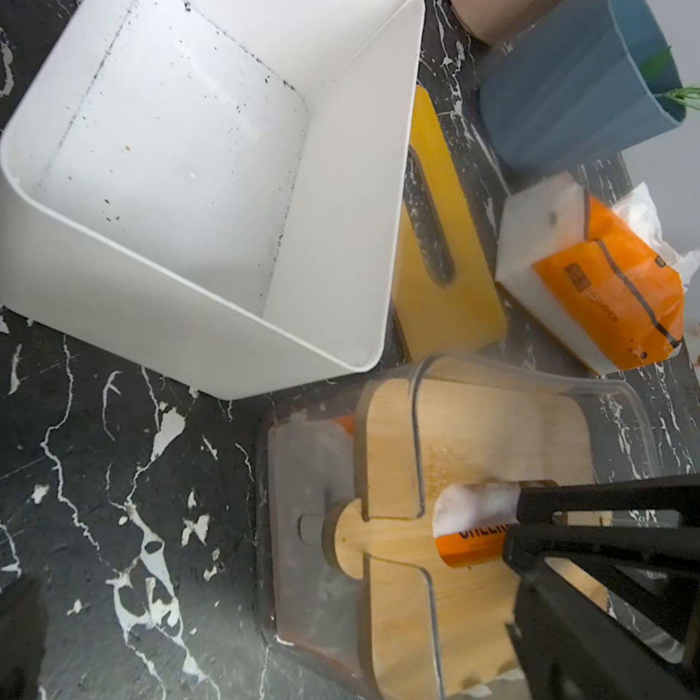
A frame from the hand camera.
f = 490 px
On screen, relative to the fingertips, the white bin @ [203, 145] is higher.
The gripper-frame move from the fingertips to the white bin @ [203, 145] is 4.6 cm left, 5.0 cm up and 21.5 cm forward.
